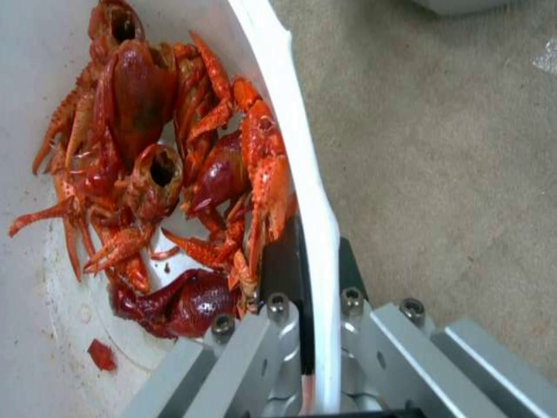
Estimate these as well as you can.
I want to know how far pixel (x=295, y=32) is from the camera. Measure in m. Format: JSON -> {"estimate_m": 0.716}
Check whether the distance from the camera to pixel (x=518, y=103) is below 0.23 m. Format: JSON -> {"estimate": false}
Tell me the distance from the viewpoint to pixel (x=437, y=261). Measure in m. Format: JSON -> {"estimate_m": 0.620}
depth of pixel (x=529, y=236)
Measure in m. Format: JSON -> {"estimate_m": 0.557}
